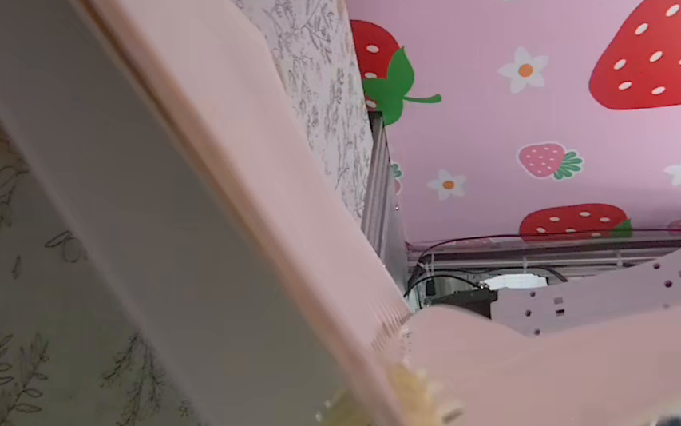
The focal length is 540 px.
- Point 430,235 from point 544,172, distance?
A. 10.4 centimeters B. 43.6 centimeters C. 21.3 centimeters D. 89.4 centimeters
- C
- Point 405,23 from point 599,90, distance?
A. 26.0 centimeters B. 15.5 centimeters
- A
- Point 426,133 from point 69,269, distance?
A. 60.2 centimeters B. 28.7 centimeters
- A
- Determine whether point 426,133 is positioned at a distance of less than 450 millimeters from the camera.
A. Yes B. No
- B
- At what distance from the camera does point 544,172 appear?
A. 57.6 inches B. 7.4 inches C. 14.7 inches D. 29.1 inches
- D
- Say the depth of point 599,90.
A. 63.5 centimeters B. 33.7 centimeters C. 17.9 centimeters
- A
